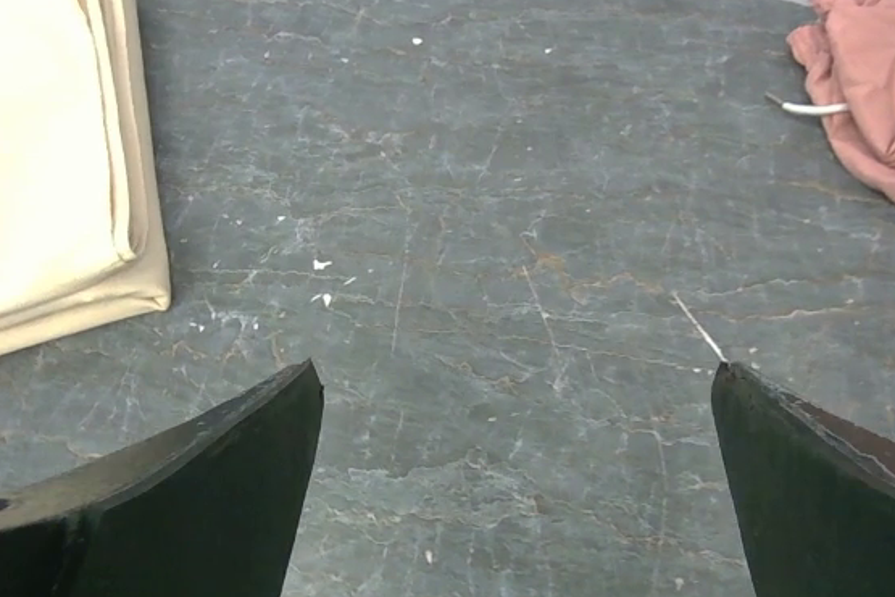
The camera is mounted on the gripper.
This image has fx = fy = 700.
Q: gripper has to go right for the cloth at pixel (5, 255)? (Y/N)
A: N
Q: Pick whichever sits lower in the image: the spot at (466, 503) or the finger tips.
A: the spot at (466, 503)
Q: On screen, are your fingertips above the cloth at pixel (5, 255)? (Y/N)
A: N
